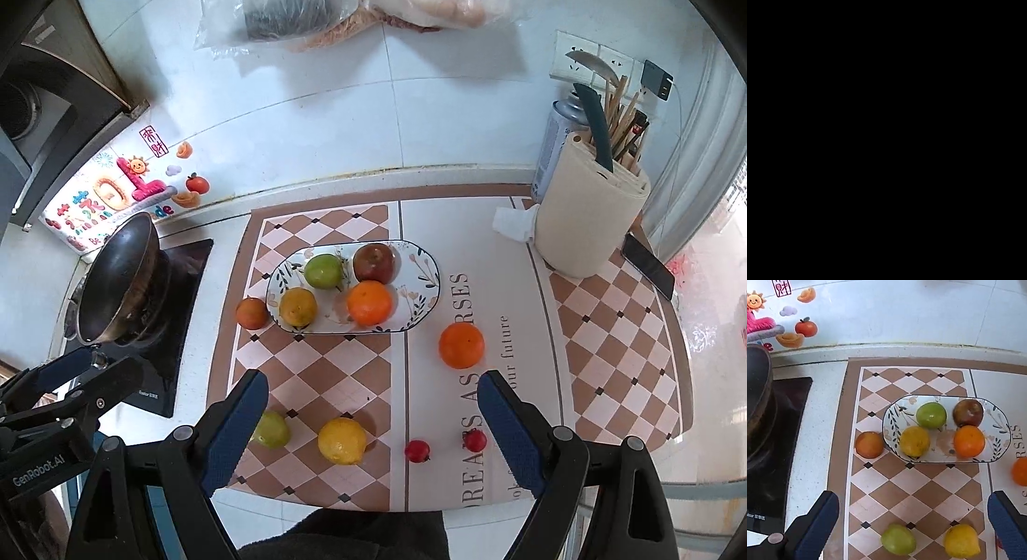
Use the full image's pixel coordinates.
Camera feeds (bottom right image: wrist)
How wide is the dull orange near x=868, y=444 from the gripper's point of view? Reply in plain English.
roughly 5.7 cm
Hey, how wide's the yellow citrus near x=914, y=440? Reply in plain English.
Something like 5.7 cm.
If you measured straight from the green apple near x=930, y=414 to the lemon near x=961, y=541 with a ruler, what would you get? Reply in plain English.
Around 24.3 cm, point to point.
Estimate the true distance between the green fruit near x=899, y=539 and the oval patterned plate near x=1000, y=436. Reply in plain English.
Estimated: 30.4 cm.
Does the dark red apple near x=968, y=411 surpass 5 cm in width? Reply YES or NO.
YES
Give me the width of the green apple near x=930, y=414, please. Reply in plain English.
It's about 6.3 cm across.
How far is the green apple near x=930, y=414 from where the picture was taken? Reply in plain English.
42.8 cm, roughly.
